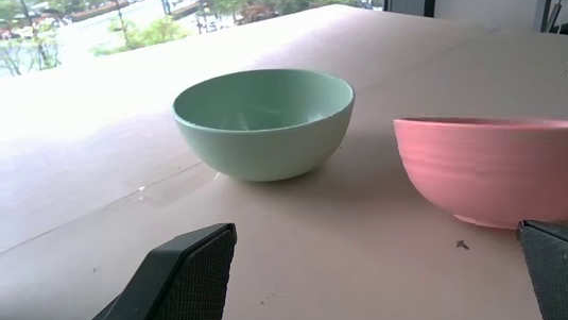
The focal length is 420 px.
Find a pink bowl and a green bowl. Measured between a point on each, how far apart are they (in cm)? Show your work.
Pink bowl: at (499, 173), depth ≈ 21.5 cm
Green bowl: at (293, 107), depth ≈ 37.5 cm
Gap in the image plane ≈ 14.1 cm
Depth gap = 37.5 - 21.5 = 16.0 cm
Distance = √(gap in the image plane² + depth gap²) = √(14.1² + 16.0²) = 21.3 cm
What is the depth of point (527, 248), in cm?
10.0
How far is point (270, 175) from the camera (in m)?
0.303
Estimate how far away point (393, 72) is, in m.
0.534
